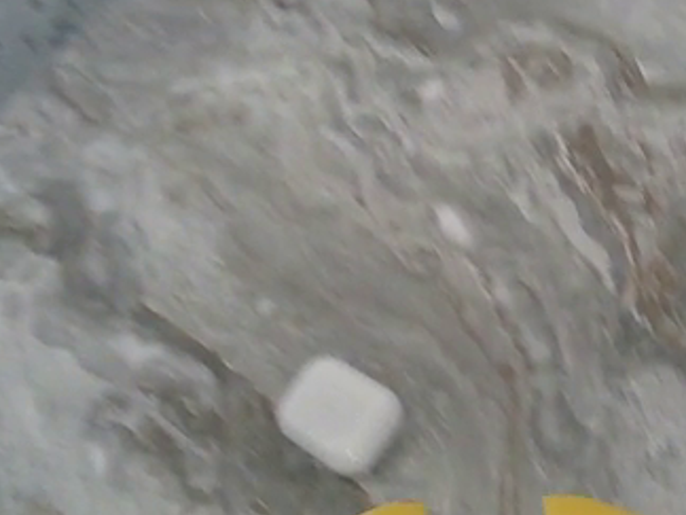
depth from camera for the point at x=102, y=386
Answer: 49.2 centimetres.
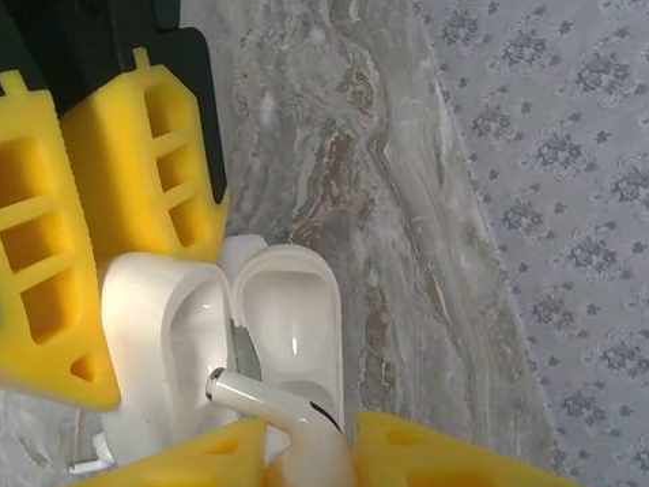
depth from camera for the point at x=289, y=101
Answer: 49.5 centimetres.
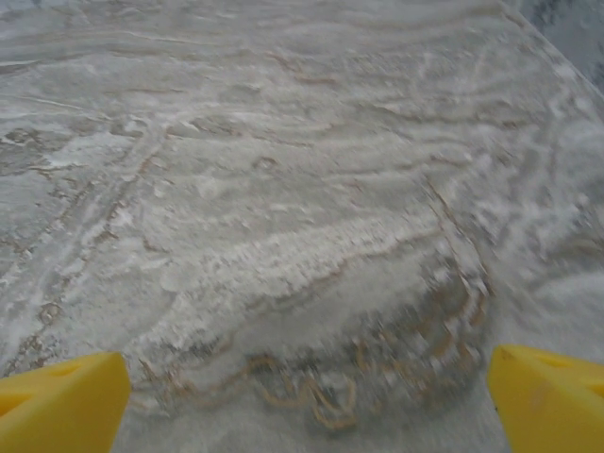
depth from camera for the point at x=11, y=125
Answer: 26.2 centimetres.
